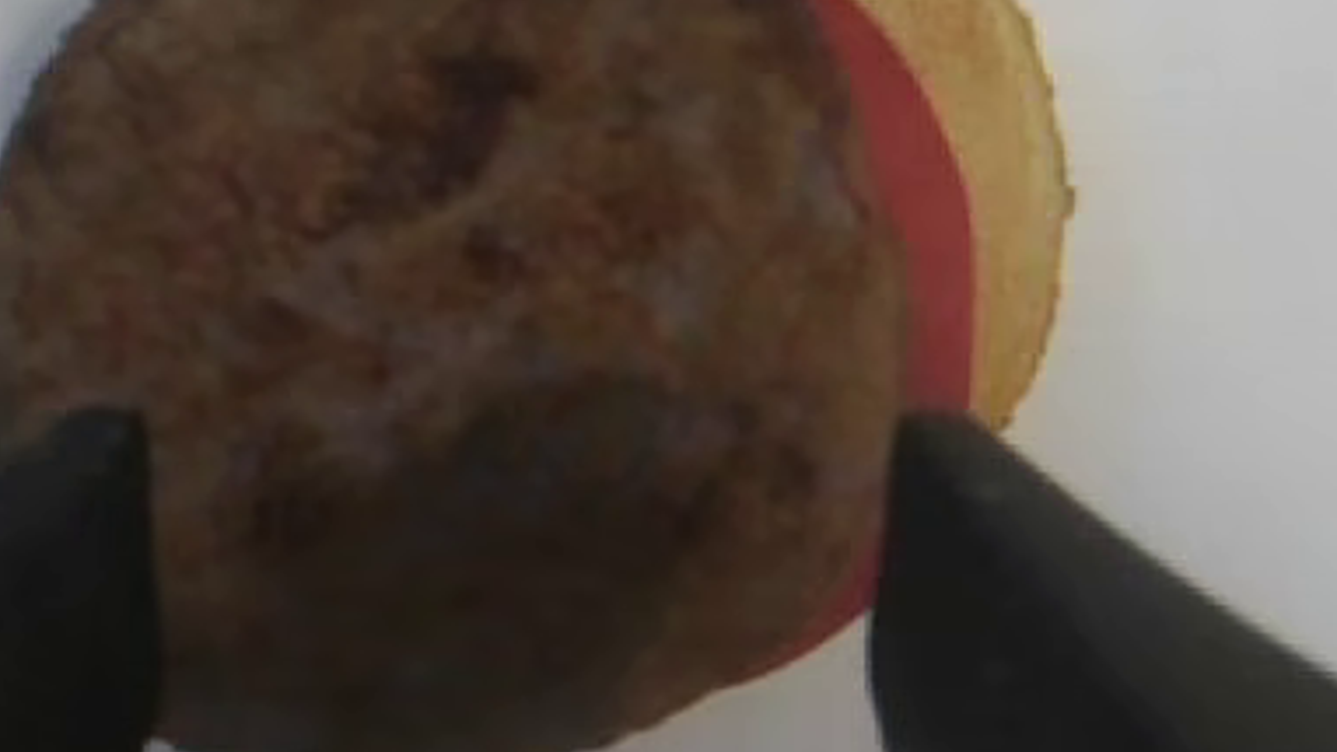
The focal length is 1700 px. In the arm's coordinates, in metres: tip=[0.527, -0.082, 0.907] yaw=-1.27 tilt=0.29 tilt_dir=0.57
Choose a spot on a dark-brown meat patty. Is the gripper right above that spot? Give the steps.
Dark-brown meat patty: pixel (432, 313)
Where the gripper would land: (545, 423)
Gap right in the image ~ -0.010 m
Gap up in the image ~ 0.011 m
Image right, in the arm's axes = (cos(yaw), sin(yaw)) = (cos(-1.27), sin(-1.27)) = (0.296, -0.955)
Image up, in the arm's axes = (-sin(yaw), cos(yaw)) = (0.955, 0.296)
Move = gap right * image right + gap up * image up = -0.010 * (0.296, -0.955) + 0.011 * (0.955, 0.296) = (0.008, 0.013) m
New position = tip + move = (0.527, -0.082) + (0.008, 0.013) = (0.535, -0.069) m
Distance to move = sqrt(0.008**2 + 0.013**2) = 0.015 m
Lined up (within 0.02 m)? 0.015 < 0.02, so yes
